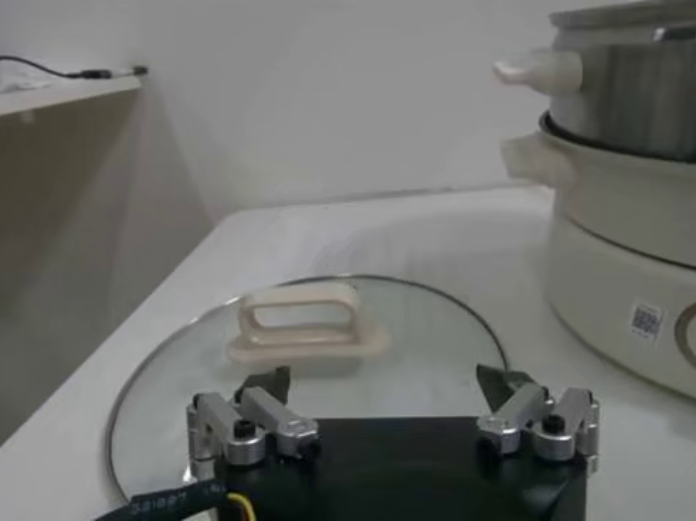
Pixel column 131, row 375 or pixel column 315, row 36, which one's closer?
pixel column 131, row 375
Camera-to-pixel column 150, row 81 range? Round it.
66 cm
Of pixel column 330, row 53 and pixel column 46, row 245, is the latter farther from the camera?
yes
camera to pixel column 533, row 241 distance pls
Round it.
50 cm
Please tell me the depth of pixel column 54, row 172 as seen from the camera. Round it.
73 cm
How far would I have to move to get from pixel column 54, row 172 to pixel column 150, row 81 in a straight line? Round it.
22 cm
